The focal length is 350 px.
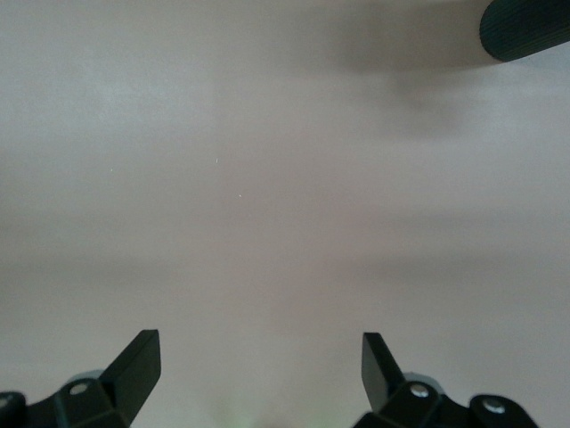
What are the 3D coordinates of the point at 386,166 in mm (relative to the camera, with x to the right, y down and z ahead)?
(159, -79, 555)

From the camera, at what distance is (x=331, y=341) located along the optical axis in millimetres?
621

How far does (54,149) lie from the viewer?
1.807 ft

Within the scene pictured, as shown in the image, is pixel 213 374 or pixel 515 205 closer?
pixel 515 205

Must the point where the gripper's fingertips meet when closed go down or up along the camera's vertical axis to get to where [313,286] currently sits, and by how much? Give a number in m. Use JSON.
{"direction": "down", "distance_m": 0.064}

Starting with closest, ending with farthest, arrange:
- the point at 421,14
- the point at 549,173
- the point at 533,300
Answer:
the point at 421,14, the point at 549,173, the point at 533,300

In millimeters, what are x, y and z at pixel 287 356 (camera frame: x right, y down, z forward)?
(0, 257, 629)

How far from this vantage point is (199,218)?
1.884ft

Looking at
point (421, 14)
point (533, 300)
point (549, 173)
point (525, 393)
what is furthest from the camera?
point (525, 393)

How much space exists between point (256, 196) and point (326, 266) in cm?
16.8

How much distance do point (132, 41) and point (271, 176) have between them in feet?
0.959

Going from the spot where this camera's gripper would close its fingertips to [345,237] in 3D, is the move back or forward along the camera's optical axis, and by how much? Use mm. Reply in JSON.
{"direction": "forward", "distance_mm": 416}

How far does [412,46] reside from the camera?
516mm

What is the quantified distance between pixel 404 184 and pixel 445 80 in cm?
16.8

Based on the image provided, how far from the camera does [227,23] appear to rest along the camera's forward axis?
1.675 ft

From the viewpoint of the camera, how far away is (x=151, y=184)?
0.562 metres

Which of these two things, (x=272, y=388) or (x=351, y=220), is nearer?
(x=351, y=220)

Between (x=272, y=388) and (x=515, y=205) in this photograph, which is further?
(x=272, y=388)

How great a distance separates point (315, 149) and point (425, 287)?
1.006ft

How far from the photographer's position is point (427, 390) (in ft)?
0.336

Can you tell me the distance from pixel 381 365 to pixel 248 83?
0.491 meters

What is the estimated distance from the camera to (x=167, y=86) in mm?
530

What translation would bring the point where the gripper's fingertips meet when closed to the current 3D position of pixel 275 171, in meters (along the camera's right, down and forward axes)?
(-0.008, -0.130, 0.393)

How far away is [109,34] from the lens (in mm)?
514

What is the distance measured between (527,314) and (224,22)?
70.5 centimetres

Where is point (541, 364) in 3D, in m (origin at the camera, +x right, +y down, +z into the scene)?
(0.469, 0.274, 0.629)

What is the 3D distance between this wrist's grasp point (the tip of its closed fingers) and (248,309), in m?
0.461
